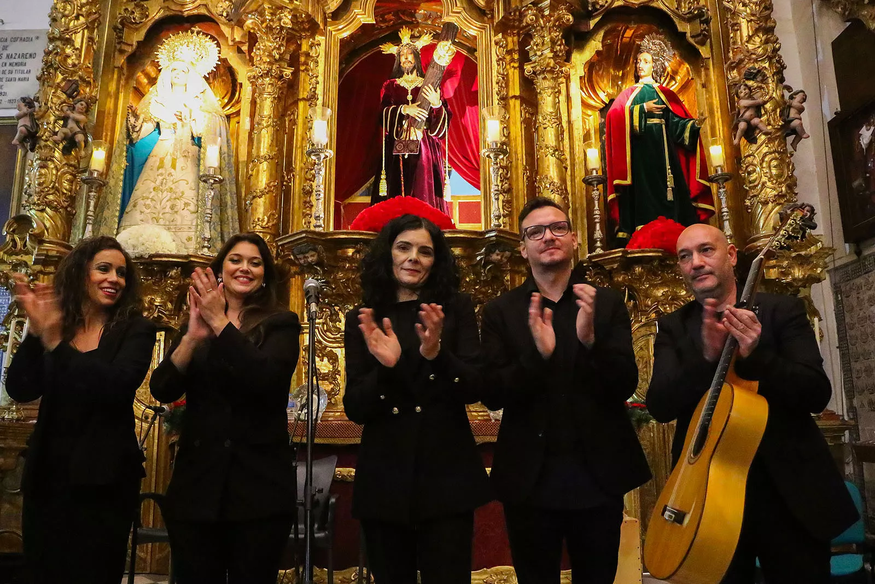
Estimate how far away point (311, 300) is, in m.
2.551
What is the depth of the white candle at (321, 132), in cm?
490.6
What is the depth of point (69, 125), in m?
5.211
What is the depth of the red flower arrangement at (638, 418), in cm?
426.2
